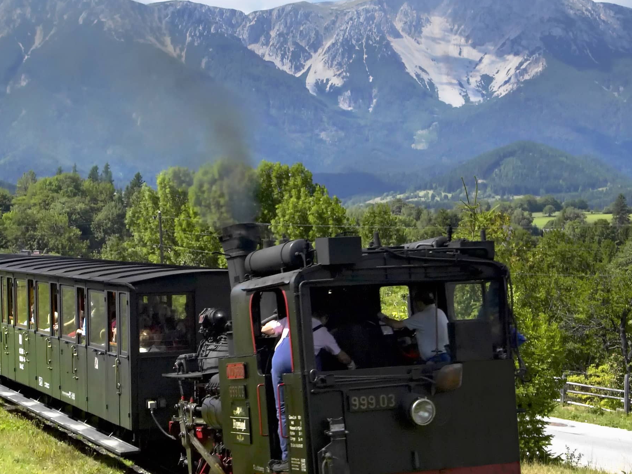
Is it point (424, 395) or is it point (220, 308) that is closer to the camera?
point (424, 395)

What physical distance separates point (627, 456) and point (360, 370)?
1970 centimetres

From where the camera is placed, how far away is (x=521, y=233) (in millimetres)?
67268

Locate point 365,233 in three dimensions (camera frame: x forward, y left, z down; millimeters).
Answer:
(57654, -2927, -210)

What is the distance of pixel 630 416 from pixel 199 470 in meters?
26.4

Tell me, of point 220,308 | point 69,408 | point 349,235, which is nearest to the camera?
point 349,235

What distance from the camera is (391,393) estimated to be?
8990mm

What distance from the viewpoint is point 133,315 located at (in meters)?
14.1

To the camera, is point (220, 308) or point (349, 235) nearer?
point (349, 235)

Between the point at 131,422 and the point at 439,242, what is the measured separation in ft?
21.0

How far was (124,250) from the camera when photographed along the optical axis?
74.5m

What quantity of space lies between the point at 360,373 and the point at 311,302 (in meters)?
0.80

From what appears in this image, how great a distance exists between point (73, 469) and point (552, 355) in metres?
13.3

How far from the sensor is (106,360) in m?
15.1

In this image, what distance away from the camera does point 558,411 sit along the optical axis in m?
36.8

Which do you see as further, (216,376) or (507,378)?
(216,376)

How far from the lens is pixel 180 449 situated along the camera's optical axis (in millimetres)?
14701

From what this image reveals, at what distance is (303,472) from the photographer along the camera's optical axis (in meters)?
8.75

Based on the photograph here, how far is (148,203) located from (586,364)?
30333mm

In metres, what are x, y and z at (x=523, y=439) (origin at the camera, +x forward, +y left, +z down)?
(18.50, -3.92, 3.85)

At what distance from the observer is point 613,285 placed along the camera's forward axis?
61362mm

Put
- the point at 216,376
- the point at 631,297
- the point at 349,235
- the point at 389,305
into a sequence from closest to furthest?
the point at 349,235
the point at 389,305
the point at 216,376
the point at 631,297

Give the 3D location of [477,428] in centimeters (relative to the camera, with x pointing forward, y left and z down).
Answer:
(940, -156, 186)
